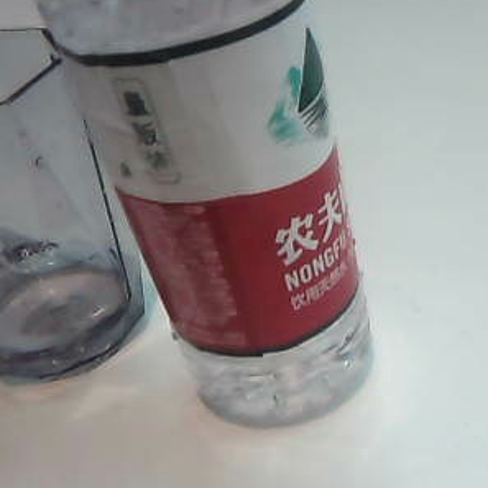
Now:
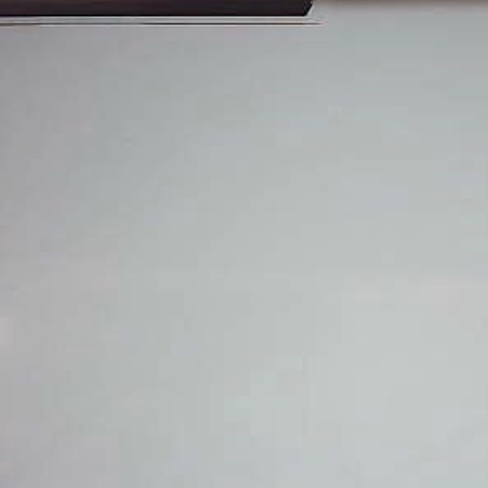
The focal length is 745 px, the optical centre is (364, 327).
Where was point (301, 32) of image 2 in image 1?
out of view
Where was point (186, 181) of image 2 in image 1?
out of view
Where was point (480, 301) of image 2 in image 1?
out of view
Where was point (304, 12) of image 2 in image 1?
out of view
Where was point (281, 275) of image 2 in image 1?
out of view
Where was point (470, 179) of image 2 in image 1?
out of view
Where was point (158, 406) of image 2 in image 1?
out of view
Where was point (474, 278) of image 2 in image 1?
out of view
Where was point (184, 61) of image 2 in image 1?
out of view
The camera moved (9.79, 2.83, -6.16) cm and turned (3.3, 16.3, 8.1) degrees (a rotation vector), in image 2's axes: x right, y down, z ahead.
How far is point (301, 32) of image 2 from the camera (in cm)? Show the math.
Same point in image 1: out of view, so can't triangulate
Estimated depth ≈ 57.8 cm
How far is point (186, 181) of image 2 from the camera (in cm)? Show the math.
Same point in image 1: out of view, so can't triangulate
Estimated depth ≈ 40.5 cm
